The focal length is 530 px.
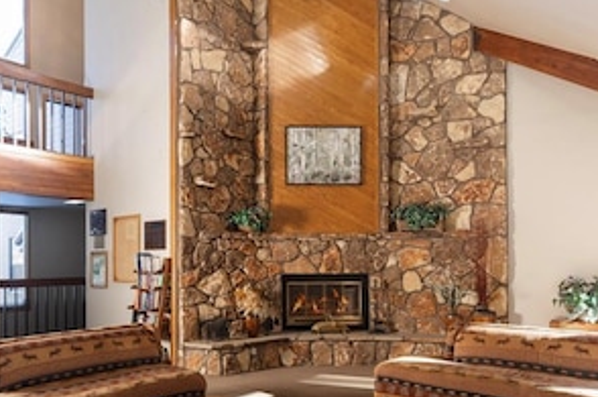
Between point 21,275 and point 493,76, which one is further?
point 21,275

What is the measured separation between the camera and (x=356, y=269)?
6.80m

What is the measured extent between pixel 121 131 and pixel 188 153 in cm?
122

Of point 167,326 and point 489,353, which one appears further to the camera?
point 167,326

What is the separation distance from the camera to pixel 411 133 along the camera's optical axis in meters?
7.28

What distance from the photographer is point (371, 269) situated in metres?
6.83

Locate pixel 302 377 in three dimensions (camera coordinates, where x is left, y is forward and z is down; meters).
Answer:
(-0.01, 5.53, 1.96)

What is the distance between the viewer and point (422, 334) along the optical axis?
6.47 meters

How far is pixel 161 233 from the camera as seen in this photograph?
609cm

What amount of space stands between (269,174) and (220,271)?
148 cm

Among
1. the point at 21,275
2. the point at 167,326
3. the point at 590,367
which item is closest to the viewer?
the point at 590,367

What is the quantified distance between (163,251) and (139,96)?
6.64 feet

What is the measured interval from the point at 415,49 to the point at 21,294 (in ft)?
24.2

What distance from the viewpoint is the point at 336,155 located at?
6.99 metres

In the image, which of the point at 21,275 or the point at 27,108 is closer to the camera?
the point at 27,108

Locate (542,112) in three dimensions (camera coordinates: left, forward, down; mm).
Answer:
(-2768, 6676, -929)

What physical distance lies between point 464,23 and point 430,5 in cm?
51

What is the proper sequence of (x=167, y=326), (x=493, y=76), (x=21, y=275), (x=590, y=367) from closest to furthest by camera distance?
(x=590, y=367)
(x=167, y=326)
(x=493, y=76)
(x=21, y=275)

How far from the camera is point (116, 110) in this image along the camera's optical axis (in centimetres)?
689

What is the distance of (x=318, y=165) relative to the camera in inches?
274

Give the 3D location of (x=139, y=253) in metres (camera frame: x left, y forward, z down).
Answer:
(2.01, 6.31, 0.70)

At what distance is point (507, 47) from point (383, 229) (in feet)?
8.25

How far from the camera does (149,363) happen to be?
4.05 m
